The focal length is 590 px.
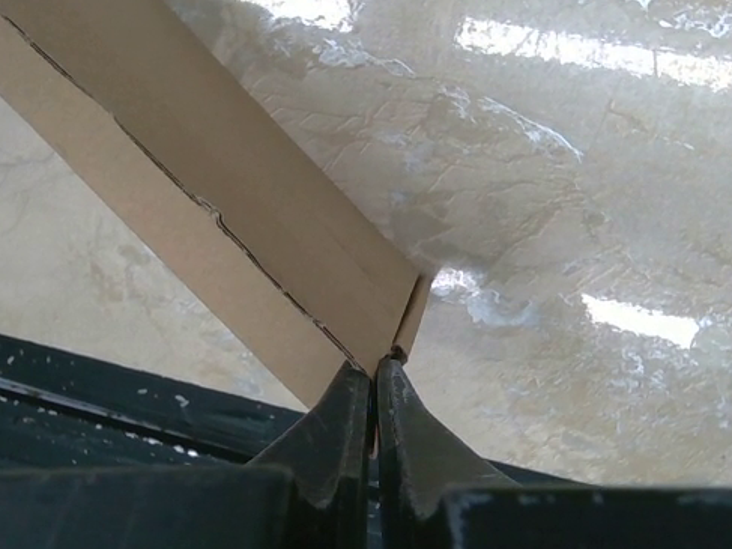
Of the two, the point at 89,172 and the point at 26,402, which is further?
the point at 26,402

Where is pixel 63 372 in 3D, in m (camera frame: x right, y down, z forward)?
(-0.179, 0.058, 0.349)

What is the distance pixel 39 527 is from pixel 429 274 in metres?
0.26

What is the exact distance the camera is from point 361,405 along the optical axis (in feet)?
0.36

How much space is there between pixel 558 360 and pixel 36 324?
0.29m

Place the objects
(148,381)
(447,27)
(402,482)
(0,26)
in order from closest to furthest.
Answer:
1. (402,482)
2. (0,26)
3. (447,27)
4. (148,381)

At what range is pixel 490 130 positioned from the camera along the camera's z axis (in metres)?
0.27

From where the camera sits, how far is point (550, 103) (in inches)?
10.12

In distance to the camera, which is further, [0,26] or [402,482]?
[0,26]

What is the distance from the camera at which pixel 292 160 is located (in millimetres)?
261

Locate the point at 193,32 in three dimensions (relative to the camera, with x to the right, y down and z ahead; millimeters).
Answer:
(-82, -114, 285)

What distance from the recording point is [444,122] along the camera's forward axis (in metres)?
0.27

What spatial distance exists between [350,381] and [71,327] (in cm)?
27.2

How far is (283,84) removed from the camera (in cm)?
28.2

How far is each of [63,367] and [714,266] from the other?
1.147 ft

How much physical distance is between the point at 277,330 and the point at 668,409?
0.21m

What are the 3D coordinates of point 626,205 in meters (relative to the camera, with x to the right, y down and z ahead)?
(0.115, -0.030, 0.259)

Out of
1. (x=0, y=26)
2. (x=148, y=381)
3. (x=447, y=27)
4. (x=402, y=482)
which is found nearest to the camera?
(x=402, y=482)

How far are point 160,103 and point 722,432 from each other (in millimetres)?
279

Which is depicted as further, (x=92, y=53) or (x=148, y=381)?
(x=148, y=381)

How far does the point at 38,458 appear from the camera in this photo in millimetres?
363

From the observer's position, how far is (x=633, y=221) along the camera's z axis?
10.22 inches

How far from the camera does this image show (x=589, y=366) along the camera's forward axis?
278mm
